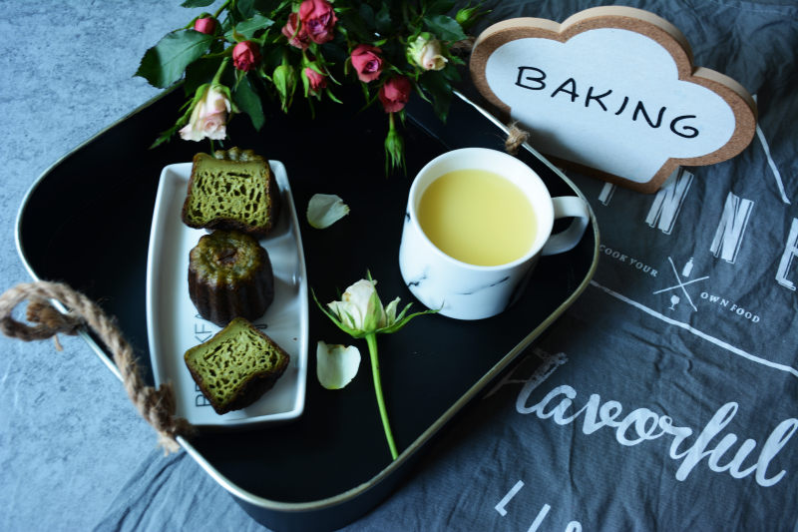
Let's figure out how wide the white marble mug located at (483,279) is. (Unit: inches) Answer in a sentence.
The estimated width of the white marble mug located at (483,279) is 3.8 in.
In the real world, how wide is the green matcha cake located at (236,365) in inches? Answer in a sentence.
Width-wise, the green matcha cake located at (236,365) comes in at 2.1 in.
Please work out how wide the white rectangular plate located at (195,330) is. (Unit: inches) Answer in a sentence.
The white rectangular plate located at (195,330) measures 4.1 in across.
